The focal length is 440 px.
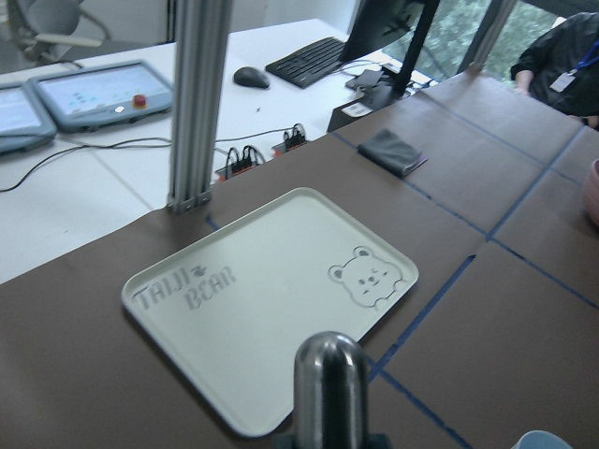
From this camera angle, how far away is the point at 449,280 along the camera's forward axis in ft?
2.21

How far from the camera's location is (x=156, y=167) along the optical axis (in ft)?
2.85

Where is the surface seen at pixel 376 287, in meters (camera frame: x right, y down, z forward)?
(0.112, 0.089, 0.637)

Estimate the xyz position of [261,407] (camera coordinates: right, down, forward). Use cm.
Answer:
(-4.2, 19.7, 47.5)

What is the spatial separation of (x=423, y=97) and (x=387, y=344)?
0.81 meters

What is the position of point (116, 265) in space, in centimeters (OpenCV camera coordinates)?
(-24.5, 5.1, 58.1)

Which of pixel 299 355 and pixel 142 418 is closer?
pixel 299 355

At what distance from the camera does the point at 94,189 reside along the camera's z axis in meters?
0.79

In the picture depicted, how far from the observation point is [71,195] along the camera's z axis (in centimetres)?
76.2

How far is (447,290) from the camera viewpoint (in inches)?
25.91

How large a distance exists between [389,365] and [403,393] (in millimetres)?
38

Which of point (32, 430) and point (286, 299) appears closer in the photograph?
point (32, 430)

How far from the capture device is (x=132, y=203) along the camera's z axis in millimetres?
769

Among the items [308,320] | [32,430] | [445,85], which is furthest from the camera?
[445,85]

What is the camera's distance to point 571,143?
3.743 feet

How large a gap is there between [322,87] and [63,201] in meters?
0.85

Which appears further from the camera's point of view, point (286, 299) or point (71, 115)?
point (71, 115)

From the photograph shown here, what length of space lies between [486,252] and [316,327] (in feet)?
1.18

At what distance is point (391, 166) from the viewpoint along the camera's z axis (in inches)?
33.32

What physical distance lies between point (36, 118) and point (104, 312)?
553mm

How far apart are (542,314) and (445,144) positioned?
45.3 cm

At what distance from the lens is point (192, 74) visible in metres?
0.52

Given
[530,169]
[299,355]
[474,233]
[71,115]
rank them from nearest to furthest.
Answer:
1. [299,355]
2. [474,233]
3. [71,115]
4. [530,169]
